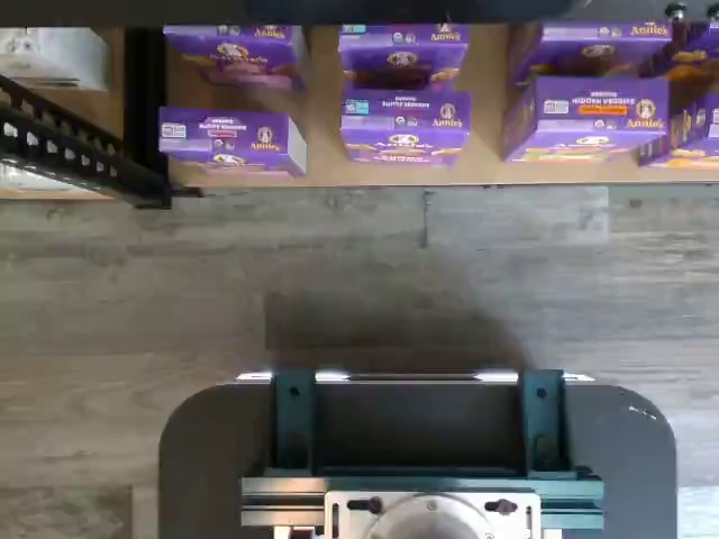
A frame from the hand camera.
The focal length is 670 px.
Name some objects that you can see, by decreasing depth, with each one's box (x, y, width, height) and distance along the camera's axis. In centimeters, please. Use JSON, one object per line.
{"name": "purple snack box", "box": [643, 20, 76, 63], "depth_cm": 79.2}
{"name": "purple snack box", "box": [164, 26, 143, 63], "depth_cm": 77.8}
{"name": "purple snack box", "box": [338, 24, 130, 67], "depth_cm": 75.7}
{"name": "purple snack box", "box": [639, 93, 80, 77], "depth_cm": 75.6}
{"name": "purple snack box", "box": [509, 21, 163, 67], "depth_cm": 74.8}
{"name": "white package", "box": [0, 28, 109, 63], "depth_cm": 74.5}
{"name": "purple snack box", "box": [158, 107, 149, 69], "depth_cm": 72.6}
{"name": "purple snack box", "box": [342, 90, 129, 76], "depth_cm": 72.1}
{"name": "purple snack box", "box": [504, 76, 164, 87], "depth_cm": 71.3}

